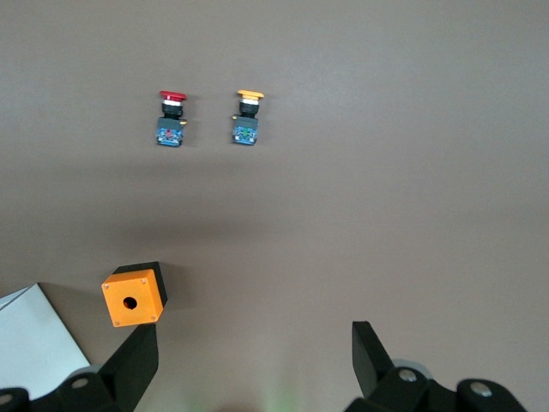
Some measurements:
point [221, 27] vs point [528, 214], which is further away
point [528, 214]
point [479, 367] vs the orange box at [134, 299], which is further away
point [479, 367]
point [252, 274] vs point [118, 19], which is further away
point [252, 274]
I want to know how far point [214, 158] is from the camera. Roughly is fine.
around 525 millimetres
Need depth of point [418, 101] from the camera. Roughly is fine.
around 519 millimetres
